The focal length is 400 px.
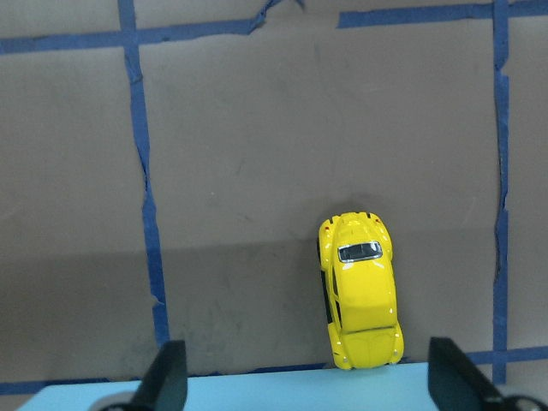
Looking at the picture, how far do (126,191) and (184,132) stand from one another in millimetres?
57

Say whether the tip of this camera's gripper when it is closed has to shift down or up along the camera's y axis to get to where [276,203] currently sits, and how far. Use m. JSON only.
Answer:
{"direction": "up", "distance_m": 0.060}

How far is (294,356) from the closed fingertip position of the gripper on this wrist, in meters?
0.14

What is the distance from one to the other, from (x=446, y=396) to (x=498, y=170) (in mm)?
187

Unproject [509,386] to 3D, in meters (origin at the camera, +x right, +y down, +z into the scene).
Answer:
(0.167, 0.134, 0.286)

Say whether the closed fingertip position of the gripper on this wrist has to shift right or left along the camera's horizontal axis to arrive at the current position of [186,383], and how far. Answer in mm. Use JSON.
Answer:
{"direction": "left", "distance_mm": 45}

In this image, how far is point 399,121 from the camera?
0.26m

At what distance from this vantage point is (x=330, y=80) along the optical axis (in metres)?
0.26

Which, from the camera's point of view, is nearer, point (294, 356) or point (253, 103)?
point (253, 103)

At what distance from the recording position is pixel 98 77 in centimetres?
26.0

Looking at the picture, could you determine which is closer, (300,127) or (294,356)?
(300,127)

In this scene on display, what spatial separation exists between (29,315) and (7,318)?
0.02m

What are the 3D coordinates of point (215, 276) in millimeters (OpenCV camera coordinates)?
(-45, 52, 277)

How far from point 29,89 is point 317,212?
0.21m

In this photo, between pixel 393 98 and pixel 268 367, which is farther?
pixel 268 367

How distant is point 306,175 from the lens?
10.57 inches

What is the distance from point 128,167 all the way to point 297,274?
0.14 meters

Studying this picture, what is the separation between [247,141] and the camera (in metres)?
0.27

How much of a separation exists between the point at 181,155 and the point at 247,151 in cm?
4.4

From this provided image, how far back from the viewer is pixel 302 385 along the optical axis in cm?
26.3

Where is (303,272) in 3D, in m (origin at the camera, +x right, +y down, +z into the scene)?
(0.017, 0.049, 0.278)

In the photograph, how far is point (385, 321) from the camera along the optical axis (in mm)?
246

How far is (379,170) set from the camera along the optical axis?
26.8 centimetres

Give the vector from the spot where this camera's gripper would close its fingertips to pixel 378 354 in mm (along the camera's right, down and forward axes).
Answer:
(54, 39, 99)

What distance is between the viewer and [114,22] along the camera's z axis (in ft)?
0.84
